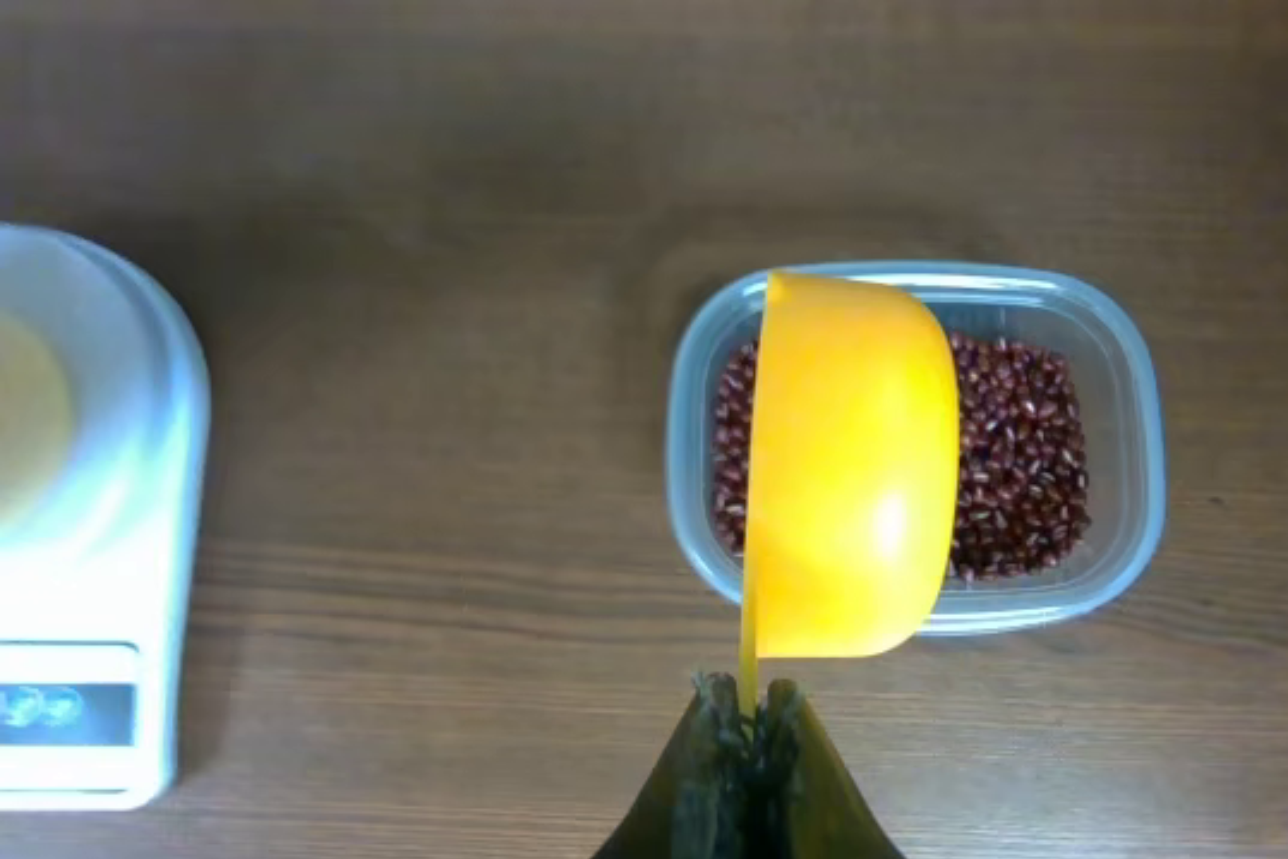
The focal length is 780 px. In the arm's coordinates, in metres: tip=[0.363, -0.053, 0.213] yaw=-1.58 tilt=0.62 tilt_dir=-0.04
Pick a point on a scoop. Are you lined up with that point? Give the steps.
Scoop: pixel (855, 404)
Going straight down, the gripper lands at: (746, 625)
Offset right in the picture ≈ 0.011 m
Offset up in the picture ≈ 0.038 m
Picture right, in the arm's axes = (cos(yaw), sin(yaw)) = (cos(-1.58), sin(-1.58)) = (-0.009, -1.000)
Picture up, in the arm's axes = (-sin(yaw), cos(yaw)) = (1.000, -0.009)
Move = offset right × picture right + offset up × picture up = 0.011 × (-0.009, -1.000) + 0.038 × (1.000, -0.009) = (0.038, -0.011) m
New position = tip + move = (0.363, -0.053) + (0.038, -0.011) = (0.401, -0.064) m
Length of the move = √(0.038² + (-0.011)²) = 0.040 m
Lined up (within 0.02 m)? 0.040 ≥ 0.02, so no
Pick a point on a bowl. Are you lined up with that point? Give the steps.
Bowl: pixel (1042, 308)
Going straight down, the gripper lands at: (746, 625)
Offset right in the picture ≈ 0.099 m
Offset up in the picture ≈ 0.111 m
Picture right, in the arm's axes = (cos(yaw), sin(yaw)) = (cos(-1.58), sin(-1.58)) = (-0.009, -1.000)
Picture up, in the arm's axes = (-sin(yaw), cos(yaw)) = (1.000, -0.009)
Move = offset right × picture right + offset up × picture up = 0.099 × (-0.009, -1.000) + 0.111 × (1.000, -0.009) = (0.110, -0.100) m
New position = tip + move = (0.363, -0.053) + (0.110, -0.100) = (0.473, -0.153) m
Length of the move = √(0.110² + (-0.100)²) = 0.149 m
Lined up (within 0.02 m)? 0.149 ≥ 0.02, so no
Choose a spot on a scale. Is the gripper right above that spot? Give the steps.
Scale: pixel (104, 481)
Going straight down, the gripper lands at: (746, 625)
Offset right in the picture ≈ -0.238 m
Offset up in the picture ≈ 0.050 m
Picture right, in the arm's axes = (cos(yaw), sin(yaw)) = (cos(-1.58), sin(-1.58)) = (-0.009, -1.000)
Picture up, in the arm's axes = (-sin(yaw), cos(yaw)) = (1.000, -0.009)
Move = offset right × picture right + offset up × picture up = -0.238 × (-0.009, -1.000) + 0.050 × (1.000, -0.009) = (0.052, 0.238) m
New position = tip + move = (0.363, -0.053) + (0.052, 0.238) = (0.415, 0.185) m
Length of the move = √(0.052² + 0.238²) = 0.244 m
Lined up (within 0.02 m)? 0.244 ≥ 0.02, so no
